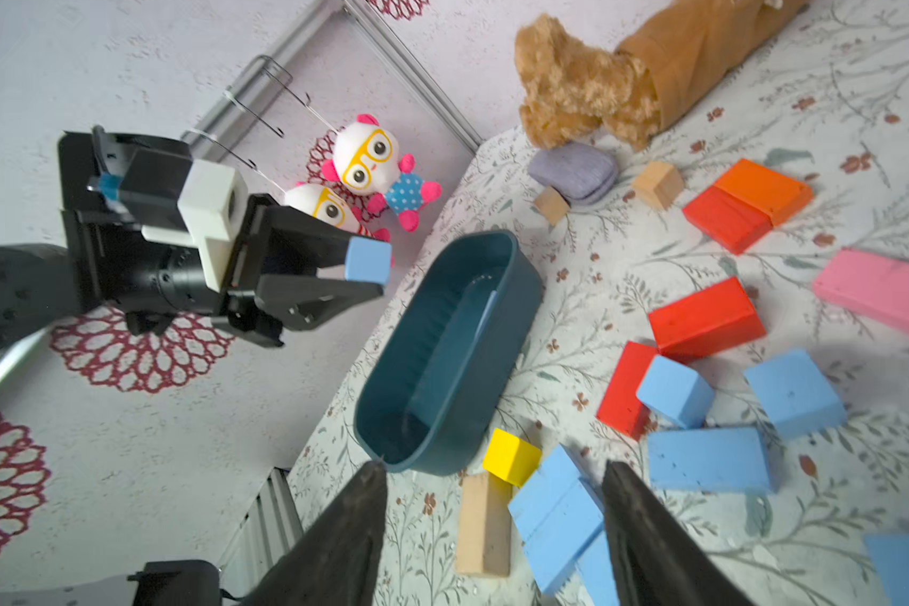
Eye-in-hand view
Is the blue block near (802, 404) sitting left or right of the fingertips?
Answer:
right
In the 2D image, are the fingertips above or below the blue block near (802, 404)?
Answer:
below
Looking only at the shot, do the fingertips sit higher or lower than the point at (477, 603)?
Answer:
higher
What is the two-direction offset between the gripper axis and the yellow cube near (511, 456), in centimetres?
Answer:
right: 1.1 and down: 14.7
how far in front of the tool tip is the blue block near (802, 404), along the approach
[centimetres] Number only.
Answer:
7.0
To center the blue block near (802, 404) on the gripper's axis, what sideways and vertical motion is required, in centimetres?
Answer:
right: 15.0 and down: 4.1
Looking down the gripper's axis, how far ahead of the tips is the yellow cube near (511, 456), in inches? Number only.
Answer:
5.0
